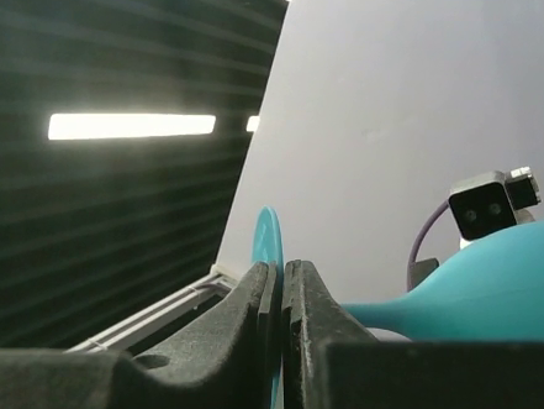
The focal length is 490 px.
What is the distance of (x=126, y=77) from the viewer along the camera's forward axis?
2259mm

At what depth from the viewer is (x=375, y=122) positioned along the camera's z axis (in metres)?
0.828

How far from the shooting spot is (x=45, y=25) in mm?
1837

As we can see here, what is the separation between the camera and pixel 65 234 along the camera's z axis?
2327 millimetres

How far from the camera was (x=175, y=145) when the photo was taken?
2.770m

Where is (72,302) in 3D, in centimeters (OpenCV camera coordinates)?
(-101.8, 49.9, 253.7)

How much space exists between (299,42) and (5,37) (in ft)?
4.359

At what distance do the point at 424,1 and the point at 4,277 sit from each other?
2.043m

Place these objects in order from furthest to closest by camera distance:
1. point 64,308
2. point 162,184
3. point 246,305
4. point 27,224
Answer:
point 162,184 > point 64,308 > point 27,224 > point 246,305

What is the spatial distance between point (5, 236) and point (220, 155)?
56.85 inches

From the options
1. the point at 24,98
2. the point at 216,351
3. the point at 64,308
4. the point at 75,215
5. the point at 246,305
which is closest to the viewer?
the point at 216,351

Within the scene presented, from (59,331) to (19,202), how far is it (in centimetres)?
83.4

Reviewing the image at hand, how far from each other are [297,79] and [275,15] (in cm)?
240.7

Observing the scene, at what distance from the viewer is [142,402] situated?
0.043 m

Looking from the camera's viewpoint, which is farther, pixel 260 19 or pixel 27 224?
pixel 260 19

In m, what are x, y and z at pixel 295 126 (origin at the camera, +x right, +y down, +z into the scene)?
(0.044, -0.143, 0.899)

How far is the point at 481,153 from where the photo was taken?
0.759 meters

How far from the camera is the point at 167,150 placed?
2721 millimetres

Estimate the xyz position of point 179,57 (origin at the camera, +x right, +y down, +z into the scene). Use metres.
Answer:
(-0.465, -0.743, 2.506)

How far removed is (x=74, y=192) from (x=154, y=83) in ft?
2.125

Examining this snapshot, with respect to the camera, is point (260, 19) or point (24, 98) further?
point (260, 19)

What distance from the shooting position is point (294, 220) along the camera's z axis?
932 mm

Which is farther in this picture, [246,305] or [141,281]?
[141,281]
